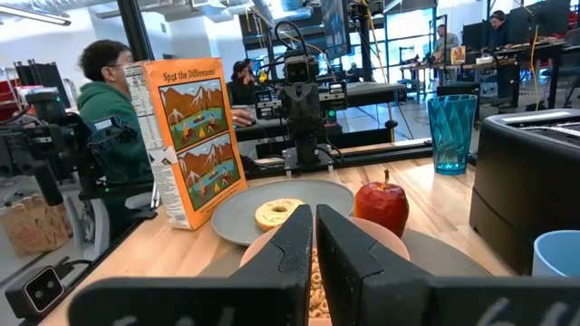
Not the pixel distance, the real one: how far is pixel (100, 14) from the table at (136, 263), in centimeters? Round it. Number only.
538

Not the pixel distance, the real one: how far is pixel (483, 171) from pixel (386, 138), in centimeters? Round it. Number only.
128

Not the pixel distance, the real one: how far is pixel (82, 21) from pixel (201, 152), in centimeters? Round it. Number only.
527

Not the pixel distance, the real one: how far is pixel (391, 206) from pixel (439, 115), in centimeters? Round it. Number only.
33

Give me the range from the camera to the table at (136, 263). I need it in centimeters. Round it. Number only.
47

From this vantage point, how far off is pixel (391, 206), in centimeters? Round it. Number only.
39

